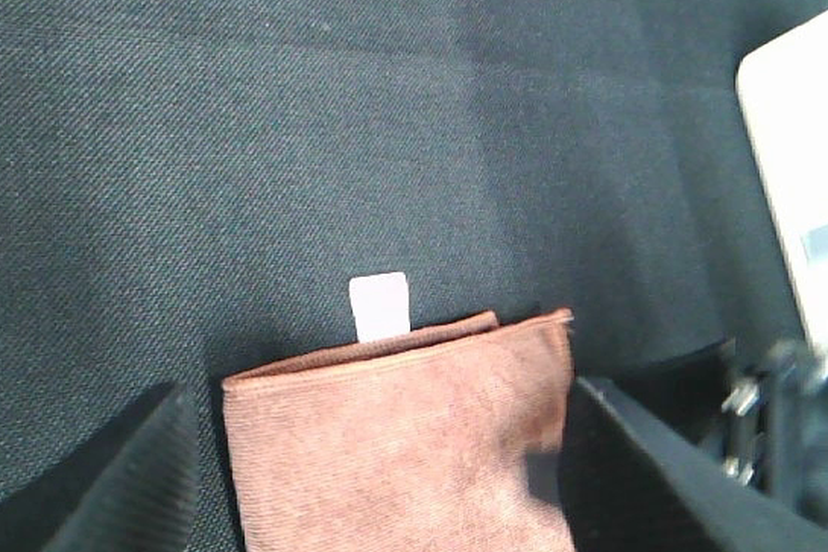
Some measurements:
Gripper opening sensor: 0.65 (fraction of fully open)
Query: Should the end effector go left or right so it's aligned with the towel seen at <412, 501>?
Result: Right.
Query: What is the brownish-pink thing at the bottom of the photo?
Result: It is a folded piece of cloth.
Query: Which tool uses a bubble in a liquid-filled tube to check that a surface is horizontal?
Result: a spirit level
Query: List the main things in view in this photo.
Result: folded cloth, small white tab, dark fabric, white object, gripper fingers
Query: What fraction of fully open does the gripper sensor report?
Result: The gripper sensor reports 0.65 of fully open.
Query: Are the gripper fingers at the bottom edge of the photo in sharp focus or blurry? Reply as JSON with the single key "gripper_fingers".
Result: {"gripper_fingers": "blurry"}
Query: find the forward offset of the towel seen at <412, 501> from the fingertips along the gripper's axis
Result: 0.14 m.
